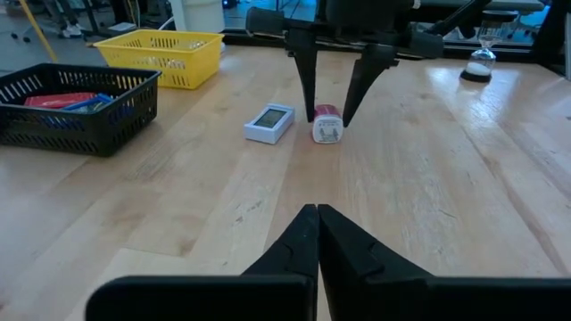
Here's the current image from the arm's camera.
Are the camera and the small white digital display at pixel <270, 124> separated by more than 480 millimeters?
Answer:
No
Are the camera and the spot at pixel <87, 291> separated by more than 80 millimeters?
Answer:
Yes
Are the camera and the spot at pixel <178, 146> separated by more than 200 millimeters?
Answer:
Yes
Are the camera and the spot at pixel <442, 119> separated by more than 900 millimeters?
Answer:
No
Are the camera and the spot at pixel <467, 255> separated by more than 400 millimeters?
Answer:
No
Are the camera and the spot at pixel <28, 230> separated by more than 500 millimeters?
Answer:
No
